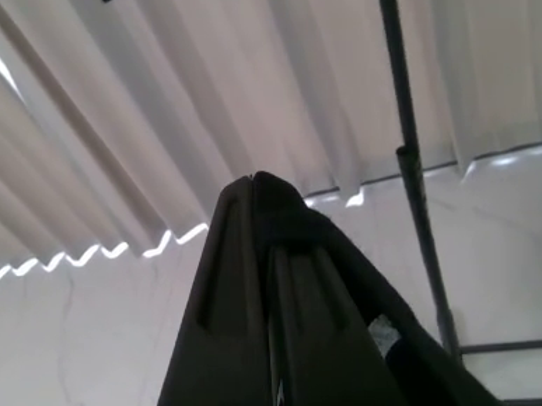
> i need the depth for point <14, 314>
1.80 m
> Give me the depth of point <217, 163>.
1.57 m
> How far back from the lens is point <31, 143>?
1.50 m
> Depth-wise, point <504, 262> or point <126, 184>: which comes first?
point <504, 262>
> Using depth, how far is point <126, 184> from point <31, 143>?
0.36 m
